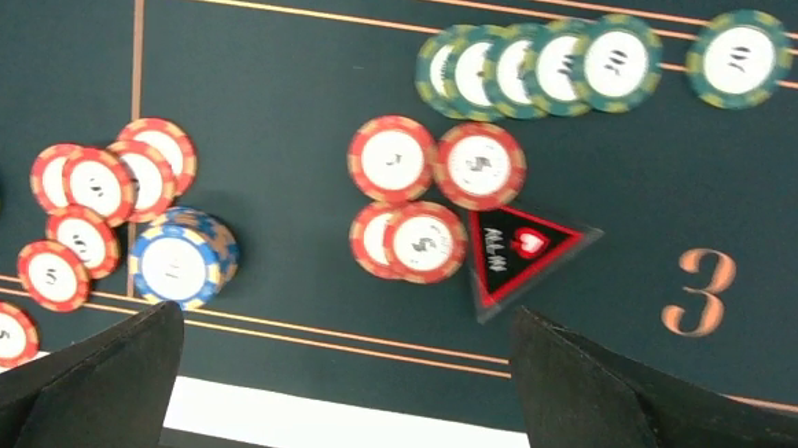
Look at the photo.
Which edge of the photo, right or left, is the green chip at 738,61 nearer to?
Right
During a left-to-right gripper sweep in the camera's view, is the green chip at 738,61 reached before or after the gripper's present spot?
After
